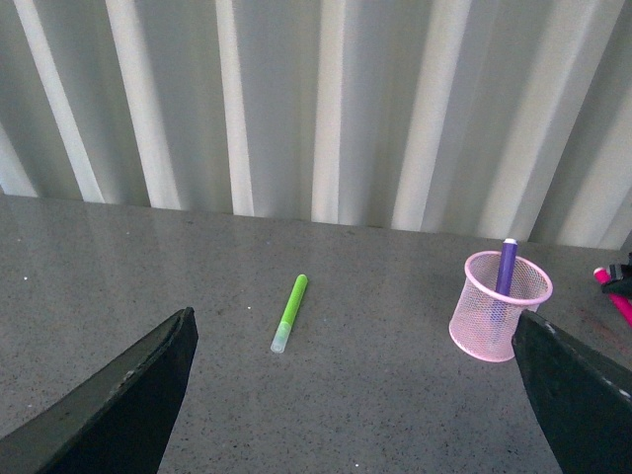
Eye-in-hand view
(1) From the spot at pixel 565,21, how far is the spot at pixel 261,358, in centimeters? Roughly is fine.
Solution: From the spot at pixel 565,21 to the spot at pixel 261,358 it is 57 cm.
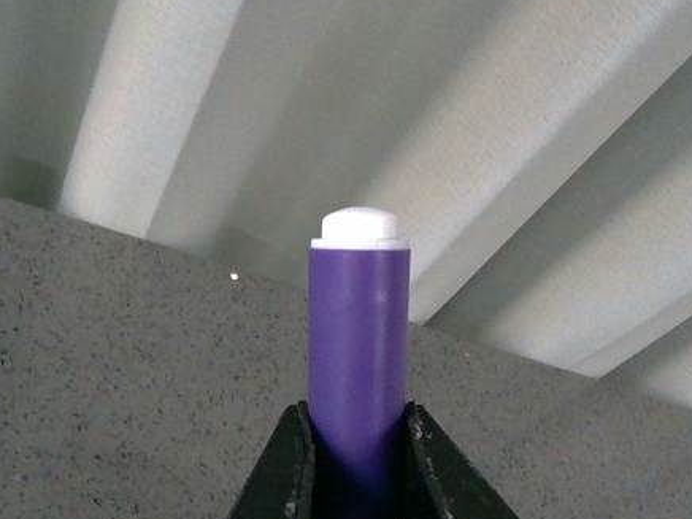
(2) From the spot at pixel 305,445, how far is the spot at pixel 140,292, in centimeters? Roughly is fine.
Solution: From the spot at pixel 305,445 to the spot at pixel 140,292 it is 25 cm.
